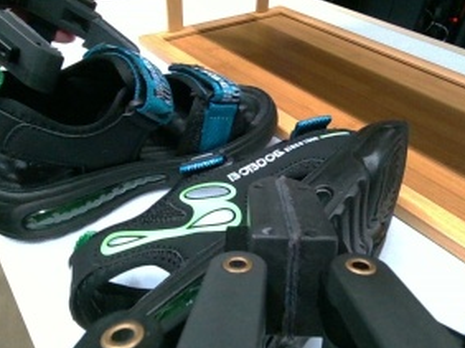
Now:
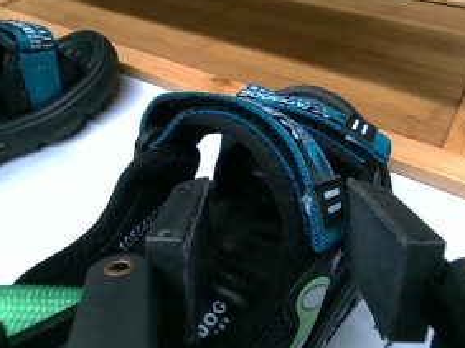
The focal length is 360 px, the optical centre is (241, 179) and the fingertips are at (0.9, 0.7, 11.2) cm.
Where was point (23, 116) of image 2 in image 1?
[191, 155]
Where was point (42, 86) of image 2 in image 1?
[214, 133]
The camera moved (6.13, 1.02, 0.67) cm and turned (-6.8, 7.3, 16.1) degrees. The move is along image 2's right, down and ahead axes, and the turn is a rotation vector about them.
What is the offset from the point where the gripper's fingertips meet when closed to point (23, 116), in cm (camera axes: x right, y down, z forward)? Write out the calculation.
In image 1: (191, 155)
Lens distortion: small
Without the rotation = (191, 155) rotated by (6.8, -7.3, -16.1) degrees = (132, 133)
Parallax in x = 132 - 23 = 109 px
Pixels from centre = 132 - 241 = -109 px
Depth = (focal length * move right - pixels from centre * move ahead) / parallax = (360 * 6.13 - (-109) * 0.67) / 109 = (2206.8 - (-73.03)) / 109 = 2279.83 / 109 = 20.9 cm
Right of the camera ≈ -12.8 cm
Down from the camera ≈ -3.7 cm
From the fingertips = (right, down, depth) - fingertips = (-12.8, -3.7, 20.9) - (0.9, 0.7, 11.2) = (-13.7, -4.4, 9.7) cm
Is that point where the fingertips would close? no
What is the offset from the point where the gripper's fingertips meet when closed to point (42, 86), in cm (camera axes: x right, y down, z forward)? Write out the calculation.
In image 1: (214, 133)
Lens distortion: small
Without the rotation = (214, 133) rotated by (6.8, -7.3, -16.1) degrees = (148, 104)
Parallax in x = 148 - 42 = 106 px
Pixels from centre = 148 - 241 = -93 px
Depth = (focal length * move right - pixels from centre * move ahead) / parallax = (360 * 6.13 - (-93) * 0.67) / 106 = (2206.8 - (-62.31)) / 106 = 2269.11 / 106 = 21.4 cm
Right of the camera ≈ -12.0 cm
Down from the camera ≈ -5.6 cm
From the fingertips = (right, down, depth) - fingertips = (-12.0, -5.6, 21.4) - (0.9, 0.7, 11.2) = (-12.9, -6.3, 10.2) cm
Is that point where the fingertips would close? no
